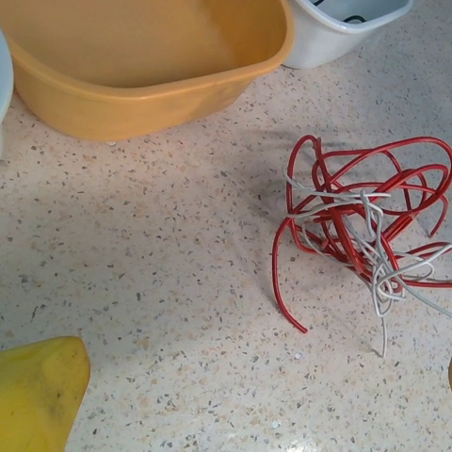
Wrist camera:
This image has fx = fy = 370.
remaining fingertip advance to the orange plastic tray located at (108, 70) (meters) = 0.175
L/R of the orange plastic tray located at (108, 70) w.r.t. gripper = left
